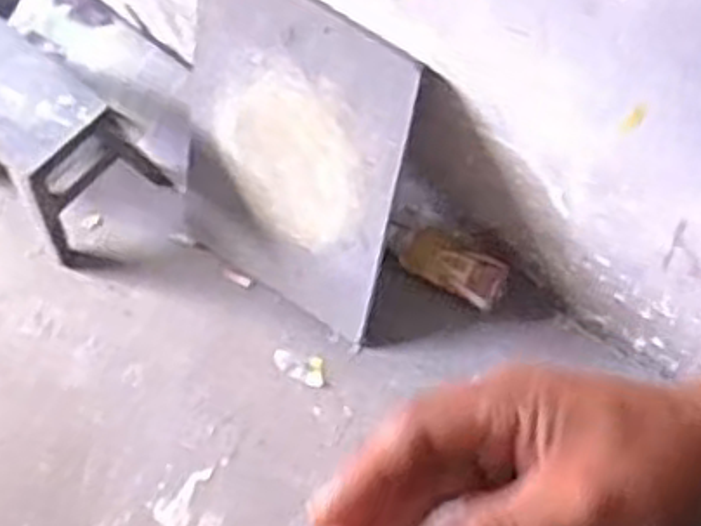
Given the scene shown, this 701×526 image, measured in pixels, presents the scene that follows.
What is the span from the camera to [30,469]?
1458 mm

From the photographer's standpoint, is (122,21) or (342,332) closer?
(342,332)

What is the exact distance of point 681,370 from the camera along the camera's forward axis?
1363 millimetres

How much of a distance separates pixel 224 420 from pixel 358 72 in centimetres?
51.8

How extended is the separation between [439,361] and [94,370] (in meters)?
0.465

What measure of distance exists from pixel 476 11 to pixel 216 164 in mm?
529

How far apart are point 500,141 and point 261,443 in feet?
1.728

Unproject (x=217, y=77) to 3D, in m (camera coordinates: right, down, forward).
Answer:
(-0.158, -0.225, 1.355)

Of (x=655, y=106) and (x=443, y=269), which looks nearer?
(x=655, y=106)

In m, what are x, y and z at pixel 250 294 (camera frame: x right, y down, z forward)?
(-0.133, 0.044, 1.495)

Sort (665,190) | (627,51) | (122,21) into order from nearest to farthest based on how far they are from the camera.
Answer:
(627,51) < (665,190) < (122,21)

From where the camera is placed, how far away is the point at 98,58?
5.442 ft

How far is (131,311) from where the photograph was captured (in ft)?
4.957

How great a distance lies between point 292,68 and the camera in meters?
1.277

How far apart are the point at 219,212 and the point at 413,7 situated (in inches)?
19.83

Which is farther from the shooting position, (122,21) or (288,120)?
(122,21)

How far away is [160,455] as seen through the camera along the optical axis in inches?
56.76

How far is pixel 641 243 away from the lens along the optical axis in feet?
3.841

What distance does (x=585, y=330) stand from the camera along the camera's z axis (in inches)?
56.31

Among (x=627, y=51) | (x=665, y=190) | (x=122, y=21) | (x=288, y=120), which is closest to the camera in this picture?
(x=627, y=51)

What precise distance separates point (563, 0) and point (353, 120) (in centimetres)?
38.6

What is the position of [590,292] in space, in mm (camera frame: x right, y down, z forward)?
(313, 38, 1373)

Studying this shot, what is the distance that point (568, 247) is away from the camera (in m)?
1.294
